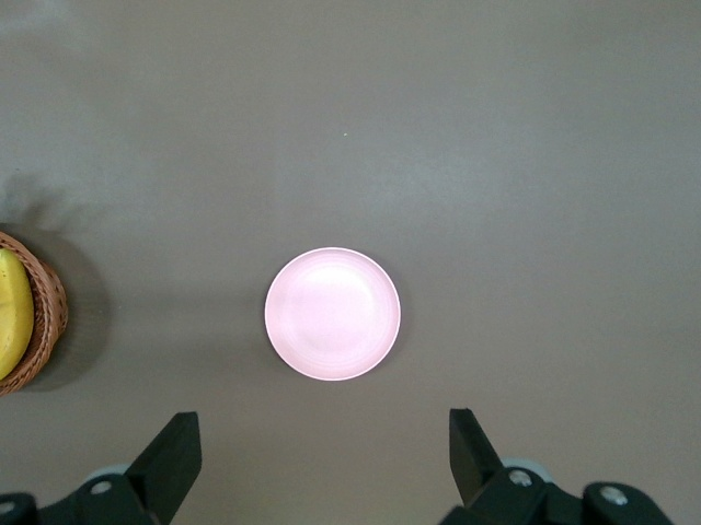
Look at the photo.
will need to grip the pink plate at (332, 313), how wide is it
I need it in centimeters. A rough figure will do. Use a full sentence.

To fit around the pink plate at (332, 313), the fingers should spread 20 cm.

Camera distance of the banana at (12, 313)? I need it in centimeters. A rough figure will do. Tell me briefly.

The banana at (12, 313) sits 58 cm from the camera.

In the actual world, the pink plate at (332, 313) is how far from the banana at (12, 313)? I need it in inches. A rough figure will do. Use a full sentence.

The vector from the pink plate at (332, 313) to the banana at (12, 313) has a length of 17 in.

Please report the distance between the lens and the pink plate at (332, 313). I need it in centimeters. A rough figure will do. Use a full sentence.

The estimated depth of the pink plate at (332, 313) from the camera is 63 cm.

